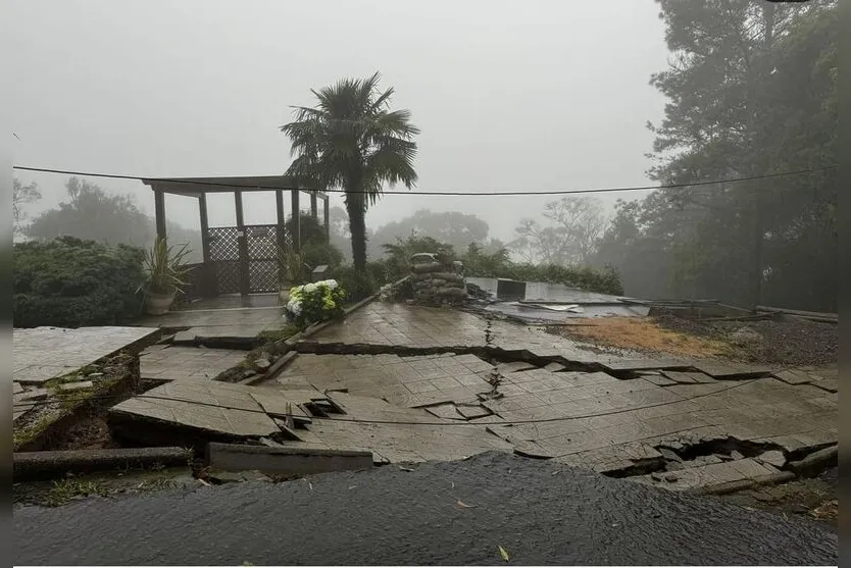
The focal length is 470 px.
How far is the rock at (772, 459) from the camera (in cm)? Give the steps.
Endpoints: (758, 455), (784, 464)
Actual size ≈ 19.3 cm
Size in pixels = √((784 - 758)² + (464 - 455)²) = 28 px
Depth = focal length × actual size / size in pixels = 470 × 19.3 / 28 = 324.0 cm
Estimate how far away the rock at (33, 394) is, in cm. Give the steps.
Endpoints: (13, 395), (48, 394)
Actual size ≈ 20.5 cm
Size in pixels = √((48 - 13)² + (395 - 394)²) = 35 px
Depth = focal length × actual size / size in pixels = 470 × 20.5 / 35 = 275.3 cm
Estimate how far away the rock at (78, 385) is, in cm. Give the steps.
Endpoints: (59, 387), (93, 384)
Actual size ≈ 21.8 cm
Size in pixels = √((93 - 59)² + (387 - 384)²) = 34 px
Depth = focal length × actual size / size in pixels = 470 × 21.8 / 34 = 301.4 cm
